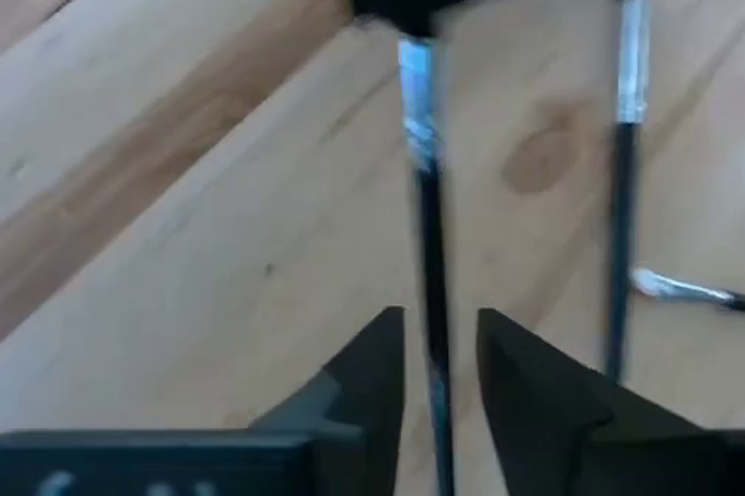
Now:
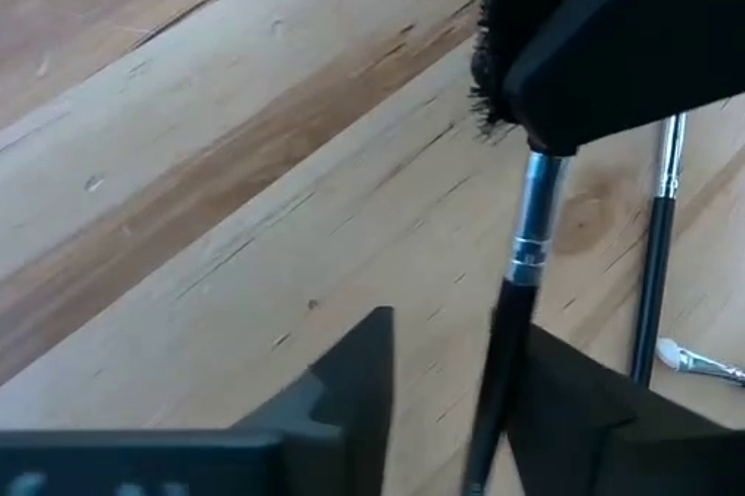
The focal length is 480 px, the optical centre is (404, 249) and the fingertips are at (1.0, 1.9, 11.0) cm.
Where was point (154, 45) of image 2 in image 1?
[64, 15]
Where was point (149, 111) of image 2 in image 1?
[68, 87]
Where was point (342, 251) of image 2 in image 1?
[294, 212]
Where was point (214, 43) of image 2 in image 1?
[129, 7]
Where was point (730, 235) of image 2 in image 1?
[703, 155]
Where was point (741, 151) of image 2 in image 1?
[704, 69]
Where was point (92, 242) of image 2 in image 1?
[32, 225]
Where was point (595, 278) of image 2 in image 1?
[563, 212]
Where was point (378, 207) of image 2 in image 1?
[325, 163]
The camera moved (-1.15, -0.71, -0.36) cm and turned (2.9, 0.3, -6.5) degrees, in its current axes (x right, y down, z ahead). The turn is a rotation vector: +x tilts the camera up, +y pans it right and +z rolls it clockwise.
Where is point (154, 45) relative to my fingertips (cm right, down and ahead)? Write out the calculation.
In image 1: (64, 15)
Lens distortion: small
Without the rotation = (64, 15) rotated by (-2.9, -0.3, 6.5) degrees = (95, 8)
Disparity in x = 95 - 154 = -59 px
Pixels from centre = 95 - 404 = -309 px
Depth = (focal length * move right - pixels from centre * move ahead) / disparity = (480 * (-1.15) - (-309) * (-0.36)) / (-59) = (-552 - 111.24) / (-59) = -663.24 / (-59) = 11.2 cm
Right of the camera = (x - centre x) * depth / focal length = (154 - 404) * 11.2 / 480 = -5.8 cm
Down from the camera = (y - centre y) * depth / focal length = (45 - 249) * 11.2 / 480 = -4.8 cm
Offset = (right, down, depth) - fingertips = (-5.8, -4.8, 11.2) - (1.0, 1.9, 11.0) = (-6.8, -6.7, 0.2) cm
If I closed now, would that point be between the fingertips? no
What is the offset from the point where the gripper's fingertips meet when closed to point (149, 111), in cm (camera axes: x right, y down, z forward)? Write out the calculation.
In image 1: (68, 87)
Lens distortion: small
Without the rotation = (68, 87) rotated by (-2.9, -0.3, 6.5) degrees = (89, 77)
Disparity in x = 89 - 149 = -60 px
Pixels from centre = 89 - 404 = -315 px
Depth = (focal length * move right - pixels from centre * move ahead) / disparity = (480 * (-1.15) - (-315) * (-0.36)) / (-60) = (-552 - 113.4) / (-60) = -665.4 / (-60) = 11.1 cm
Right of the camera = (x - centre x) * depth / focal length = (149 - 404) * 11.1 / 480 = -5.9 cm
Down from the camera = (y - centre y) * depth / focal length = (111 - 249) * 11.1 / 480 = -3.2 cm
Offset = (right, down, depth) - fingertips = (-5.9, -3.2, 11.1) - (1.0, 1.9, 11.0) = (-6.9, -5.1, 0.1) cm
If I closed now, would that point be between the fingertips? no
